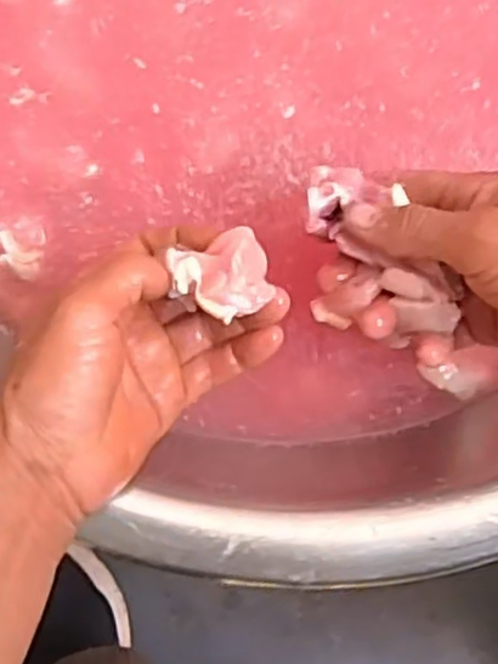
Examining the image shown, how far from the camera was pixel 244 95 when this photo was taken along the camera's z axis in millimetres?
398

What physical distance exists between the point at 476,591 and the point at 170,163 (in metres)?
0.34

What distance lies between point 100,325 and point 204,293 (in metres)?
0.05

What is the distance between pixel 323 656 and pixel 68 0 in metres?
0.42

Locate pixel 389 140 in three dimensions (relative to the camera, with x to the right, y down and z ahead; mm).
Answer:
(72, -98, 406)

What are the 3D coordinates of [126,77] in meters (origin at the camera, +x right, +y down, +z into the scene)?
(-0.062, -0.129, 0.395)

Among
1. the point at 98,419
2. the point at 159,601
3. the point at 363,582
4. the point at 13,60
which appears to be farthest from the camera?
the point at 159,601

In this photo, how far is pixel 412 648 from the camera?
525 mm

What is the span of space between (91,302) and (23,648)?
0.13 metres

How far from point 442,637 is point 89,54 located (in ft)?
1.36

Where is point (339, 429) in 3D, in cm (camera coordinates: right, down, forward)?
(4.6, 5.0, 41.6)

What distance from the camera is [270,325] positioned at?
0.34 m

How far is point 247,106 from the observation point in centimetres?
39.9

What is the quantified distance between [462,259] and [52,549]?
19.1cm

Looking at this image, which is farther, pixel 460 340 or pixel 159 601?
pixel 159 601

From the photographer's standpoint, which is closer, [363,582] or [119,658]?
[363,582]

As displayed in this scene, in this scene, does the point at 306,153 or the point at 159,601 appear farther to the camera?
the point at 159,601

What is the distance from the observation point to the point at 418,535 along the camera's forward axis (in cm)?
34.8

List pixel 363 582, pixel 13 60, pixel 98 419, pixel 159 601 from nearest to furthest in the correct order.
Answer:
pixel 98 419
pixel 363 582
pixel 13 60
pixel 159 601

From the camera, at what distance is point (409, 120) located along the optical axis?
15.95 inches

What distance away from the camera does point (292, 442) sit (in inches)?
16.23

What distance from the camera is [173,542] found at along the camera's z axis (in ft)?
1.12

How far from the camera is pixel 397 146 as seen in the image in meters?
0.41
